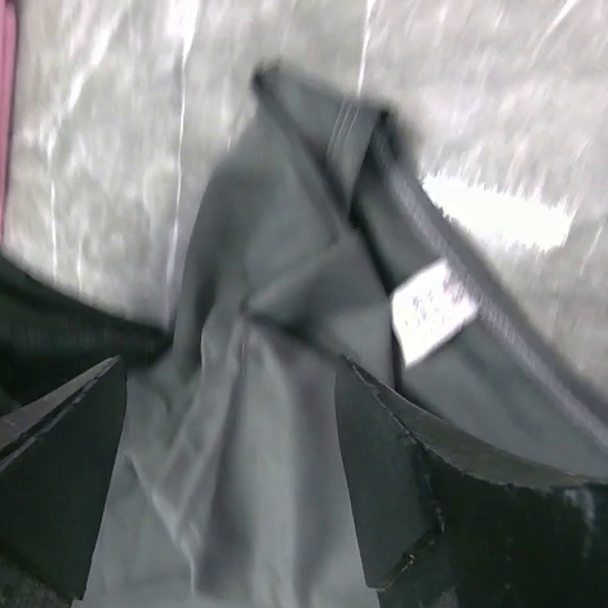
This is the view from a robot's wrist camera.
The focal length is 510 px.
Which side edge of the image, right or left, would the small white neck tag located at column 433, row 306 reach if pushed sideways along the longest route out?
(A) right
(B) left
(B) left
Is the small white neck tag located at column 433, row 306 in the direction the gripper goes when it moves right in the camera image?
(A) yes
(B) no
(A) yes
